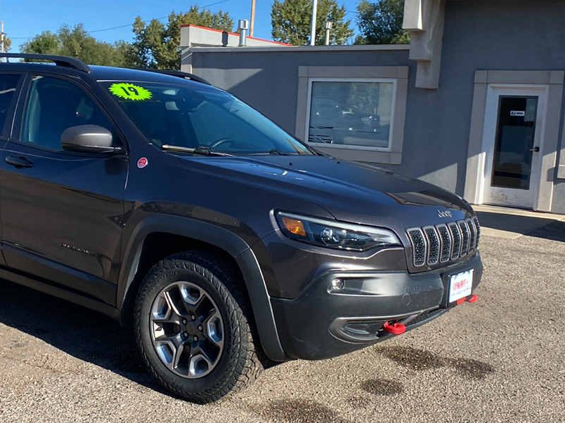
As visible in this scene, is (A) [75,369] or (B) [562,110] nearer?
(A) [75,369]

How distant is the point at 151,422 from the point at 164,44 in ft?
183

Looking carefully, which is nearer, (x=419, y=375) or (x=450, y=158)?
(x=419, y=375)

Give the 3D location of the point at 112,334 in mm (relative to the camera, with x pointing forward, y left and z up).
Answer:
(4949, 1126, -816)

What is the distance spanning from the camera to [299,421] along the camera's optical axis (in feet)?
12.3

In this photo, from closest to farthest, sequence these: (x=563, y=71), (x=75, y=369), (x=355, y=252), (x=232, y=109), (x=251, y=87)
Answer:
(x=355, y=252), (x=75, y=369), (x=232, y=109), (x=563, y=71), (x=251, y=87)

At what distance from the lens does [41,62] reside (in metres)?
4.99

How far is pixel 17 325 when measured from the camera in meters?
5.04

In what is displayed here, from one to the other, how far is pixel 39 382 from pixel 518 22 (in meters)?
10.9

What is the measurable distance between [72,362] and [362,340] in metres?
1.81

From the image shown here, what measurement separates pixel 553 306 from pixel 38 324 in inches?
162

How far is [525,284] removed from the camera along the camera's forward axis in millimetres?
7076

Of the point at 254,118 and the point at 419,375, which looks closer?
the point at 419,375

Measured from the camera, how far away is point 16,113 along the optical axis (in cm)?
479

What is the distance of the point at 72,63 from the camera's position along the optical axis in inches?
188

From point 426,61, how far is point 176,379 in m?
10.4

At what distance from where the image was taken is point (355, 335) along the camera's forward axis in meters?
3.61

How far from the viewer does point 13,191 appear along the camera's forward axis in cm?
461

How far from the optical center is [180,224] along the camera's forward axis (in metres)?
3.80

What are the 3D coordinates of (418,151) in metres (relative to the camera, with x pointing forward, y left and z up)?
(13.83, -2.48, 1.09)

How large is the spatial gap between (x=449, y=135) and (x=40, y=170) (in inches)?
396

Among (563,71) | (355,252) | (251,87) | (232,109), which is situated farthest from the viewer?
(251,87)

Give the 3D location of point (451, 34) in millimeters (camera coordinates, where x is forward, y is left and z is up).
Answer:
(13273, -2947, 3090)
